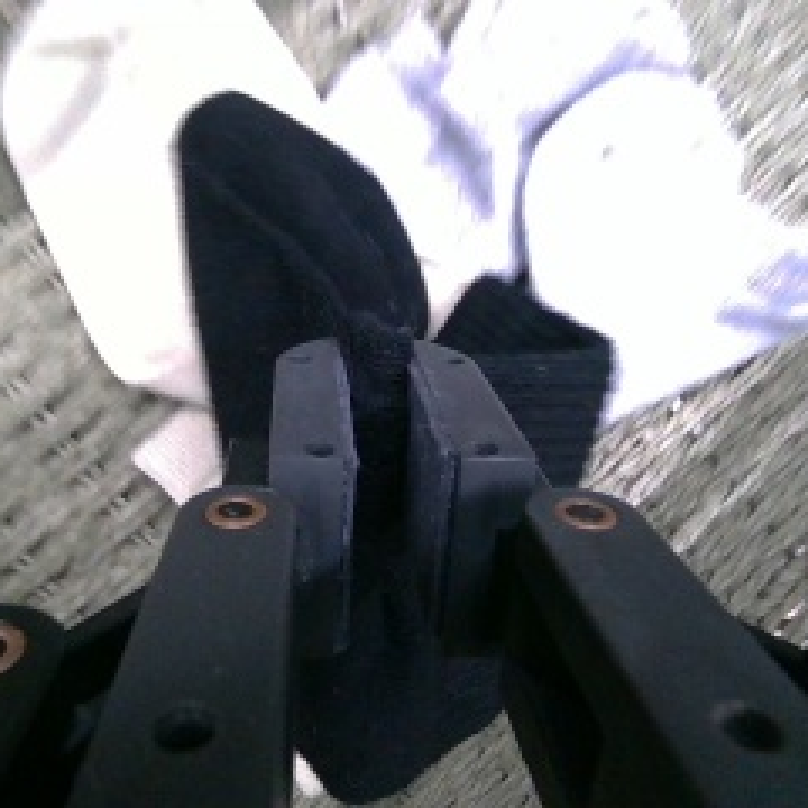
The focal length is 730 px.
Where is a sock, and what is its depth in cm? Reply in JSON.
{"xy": [668, 260], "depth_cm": 17.9}
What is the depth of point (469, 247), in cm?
17.6
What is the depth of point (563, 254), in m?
0.172
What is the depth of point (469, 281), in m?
0.174
